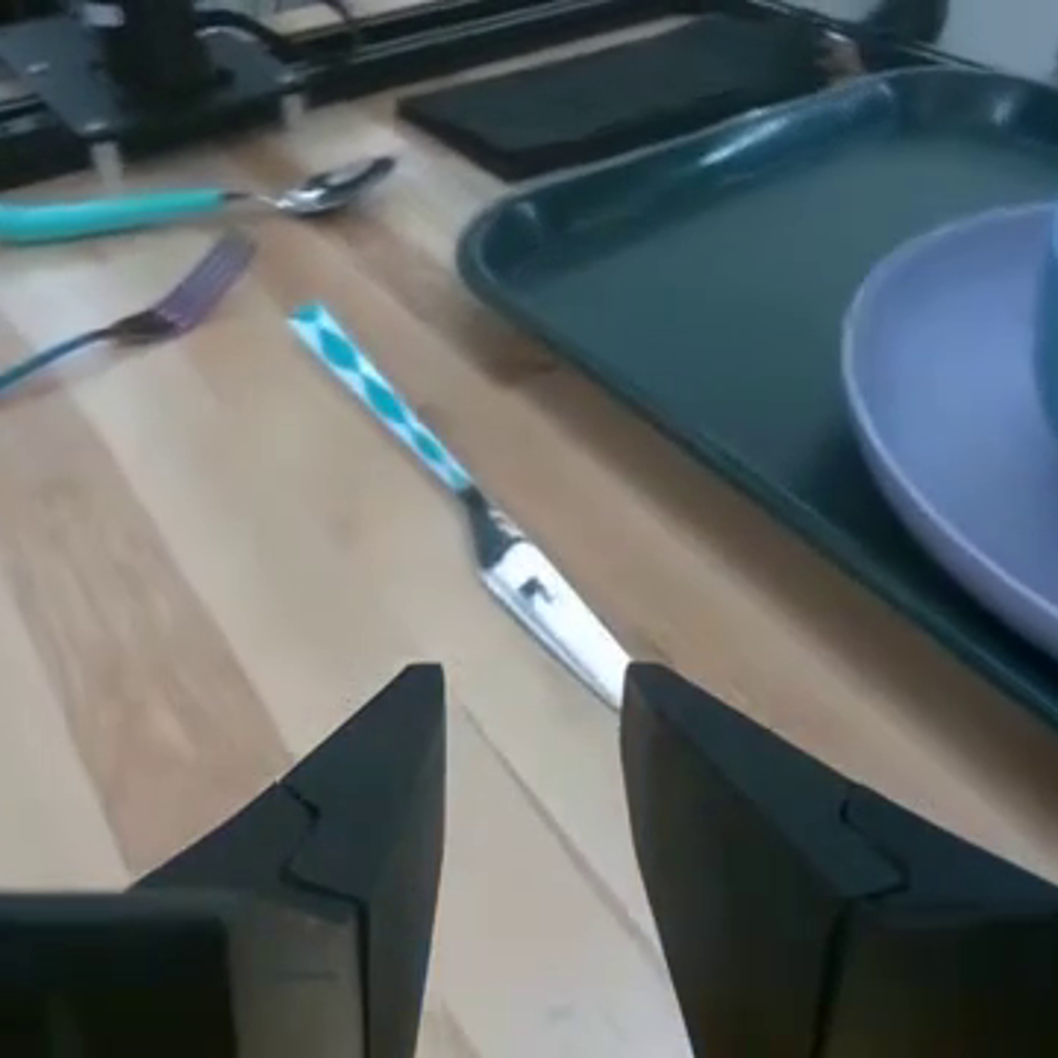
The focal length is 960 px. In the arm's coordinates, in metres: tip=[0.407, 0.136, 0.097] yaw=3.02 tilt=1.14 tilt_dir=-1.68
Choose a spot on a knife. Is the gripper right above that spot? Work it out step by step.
Knife: pixel (421, 439)
Going straight down, the gripper lands at: (511, 1028)
Error right in the image ≈ -0.020 m
Error up in the image ≈ 0.183 m
Image right, in the arm's axes = (cos(yaw), sin(yaw)) = (cos(3.02), sin(3.02)) = (-0.993, 0.121)
Image up, in the arm's axes = (-sin(yaw), cos(yaw)) = (-0.121, -0.993)
Move = error right * image right + error up * image up = -0.020 * (-0.993, 0.121) + 0.183 * (-0.121, -0.993) = (-0.002, -0.184) m
Target = tip + move = (0.407, 0.136) + (-0.002, -0.184) = (0.405, -0.048) m
Length of the move = sqrt((-0.002)^2 + (-0.184)^2) = 0.184 m
Lined up (within 0.02 m)? 0.184 >= 0.02, so no
